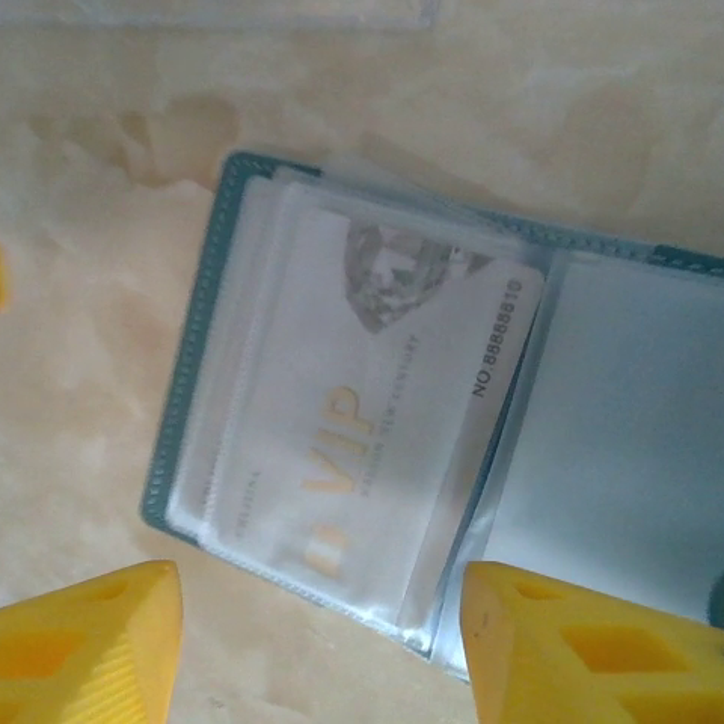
From the image, estimate how long the pale VIP card at (394, 338) really is. In centimeters, please.
Answer: 9.2
